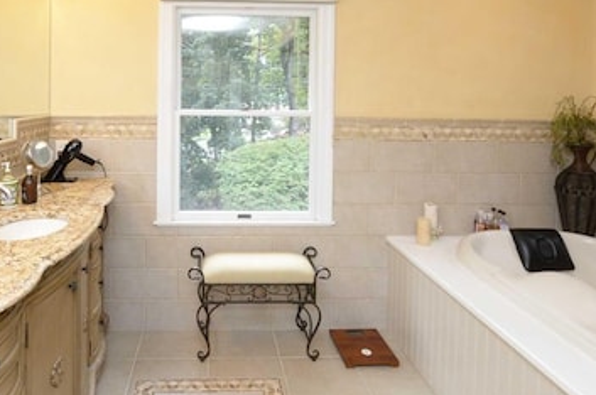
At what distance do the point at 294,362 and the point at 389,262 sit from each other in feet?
2.81

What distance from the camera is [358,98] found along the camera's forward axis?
9.85 ft

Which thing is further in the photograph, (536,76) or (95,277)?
(536,76)

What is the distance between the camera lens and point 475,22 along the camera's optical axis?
3.03 meters

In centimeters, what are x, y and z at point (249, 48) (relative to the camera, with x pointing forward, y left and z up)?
(292, 32, 95)

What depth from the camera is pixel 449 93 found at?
3.09 m

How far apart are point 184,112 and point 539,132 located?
2.28 meters

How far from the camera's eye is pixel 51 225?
2.01 m

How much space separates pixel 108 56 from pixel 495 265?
8.26 feet

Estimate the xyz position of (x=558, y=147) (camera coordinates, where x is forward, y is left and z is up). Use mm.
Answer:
(3137, -1623, 333)

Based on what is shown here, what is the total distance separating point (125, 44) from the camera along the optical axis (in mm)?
2746

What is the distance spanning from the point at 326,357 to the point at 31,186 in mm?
1864

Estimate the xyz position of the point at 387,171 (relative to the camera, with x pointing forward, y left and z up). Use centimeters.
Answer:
(310, -56, 18)

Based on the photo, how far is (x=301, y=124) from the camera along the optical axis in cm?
308

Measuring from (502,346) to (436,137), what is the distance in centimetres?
147

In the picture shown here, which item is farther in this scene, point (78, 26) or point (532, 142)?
point (532, 142)

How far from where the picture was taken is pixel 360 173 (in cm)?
308

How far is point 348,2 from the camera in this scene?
2.88 m

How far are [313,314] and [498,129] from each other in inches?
66.4

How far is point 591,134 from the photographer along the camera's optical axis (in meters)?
3.09
